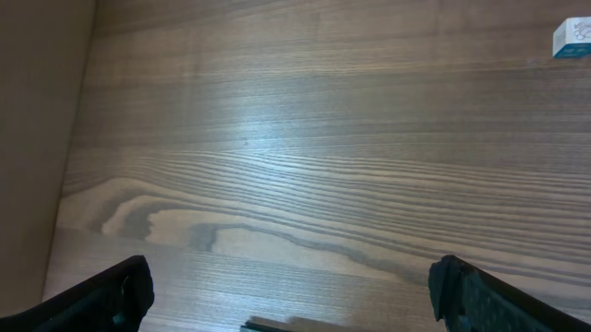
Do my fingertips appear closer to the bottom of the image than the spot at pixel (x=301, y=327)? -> no
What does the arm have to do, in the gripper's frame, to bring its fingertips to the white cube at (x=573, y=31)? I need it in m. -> right by 0.301 / up by 0.062 / forward by 0.284
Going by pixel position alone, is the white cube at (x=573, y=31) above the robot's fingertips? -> yes
